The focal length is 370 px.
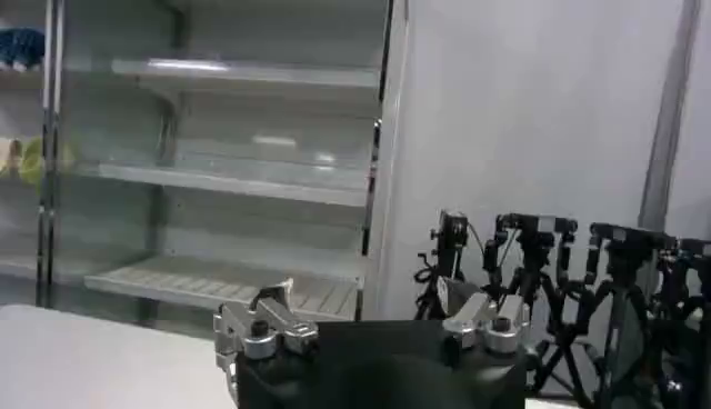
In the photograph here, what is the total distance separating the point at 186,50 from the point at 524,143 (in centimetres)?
146.6

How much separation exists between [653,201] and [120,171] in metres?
1.98

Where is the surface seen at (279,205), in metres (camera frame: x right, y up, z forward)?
(-0.323, 0.027, 1.475)

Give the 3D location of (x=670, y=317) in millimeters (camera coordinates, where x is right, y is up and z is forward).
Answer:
(845, -287, 990)

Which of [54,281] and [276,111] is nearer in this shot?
[54,281]

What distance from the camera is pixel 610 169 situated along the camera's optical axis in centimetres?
148.7

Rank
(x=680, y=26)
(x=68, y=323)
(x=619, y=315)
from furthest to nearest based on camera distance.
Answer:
(x=680, y=26), (x=619, y=315), (x=68, y=323)

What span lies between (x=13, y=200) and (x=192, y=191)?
86.8 cm

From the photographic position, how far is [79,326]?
730 mm

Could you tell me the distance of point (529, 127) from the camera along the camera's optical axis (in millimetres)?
1507

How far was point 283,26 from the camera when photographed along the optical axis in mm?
1471

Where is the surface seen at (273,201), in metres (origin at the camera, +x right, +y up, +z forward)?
(-0.346, 0.040, 1.478)

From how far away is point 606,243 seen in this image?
114.3 centimetres

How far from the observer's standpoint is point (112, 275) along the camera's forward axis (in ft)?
4.08

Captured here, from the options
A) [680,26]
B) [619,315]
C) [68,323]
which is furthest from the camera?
[680,26]

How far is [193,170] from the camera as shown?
1.49 meters

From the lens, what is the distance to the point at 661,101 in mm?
1439

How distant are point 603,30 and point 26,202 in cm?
256.3

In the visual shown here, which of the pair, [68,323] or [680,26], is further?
[680,26]

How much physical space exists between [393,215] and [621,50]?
1112mm

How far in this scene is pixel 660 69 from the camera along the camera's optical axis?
1.43 meters

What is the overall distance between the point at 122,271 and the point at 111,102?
584mm

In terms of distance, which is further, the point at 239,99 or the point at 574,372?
the point at 239,99
